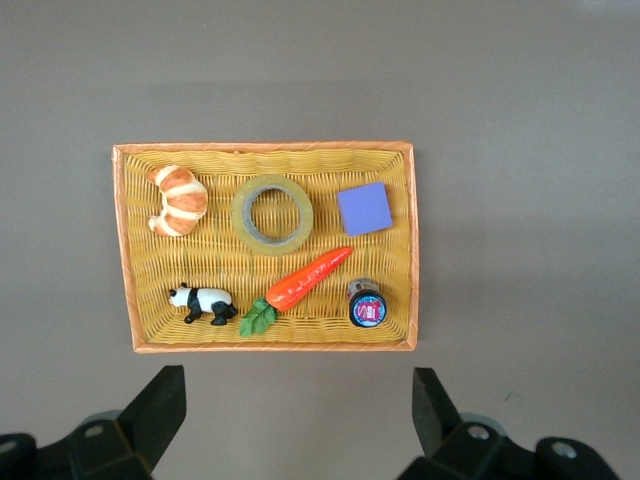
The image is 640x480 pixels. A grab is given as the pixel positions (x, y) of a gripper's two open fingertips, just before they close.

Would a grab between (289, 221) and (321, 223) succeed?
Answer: Yes

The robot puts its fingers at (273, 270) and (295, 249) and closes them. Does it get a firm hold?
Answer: No

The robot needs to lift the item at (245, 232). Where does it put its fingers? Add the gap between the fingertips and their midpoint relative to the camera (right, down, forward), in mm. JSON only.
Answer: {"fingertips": [[246, 249], [264, 225]], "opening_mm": 44, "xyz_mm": [-99, -10, 569]}

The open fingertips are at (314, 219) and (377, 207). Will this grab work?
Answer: No

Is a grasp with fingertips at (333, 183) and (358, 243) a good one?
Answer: Yes

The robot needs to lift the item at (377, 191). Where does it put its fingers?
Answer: [[334, 216], [391, 201]]

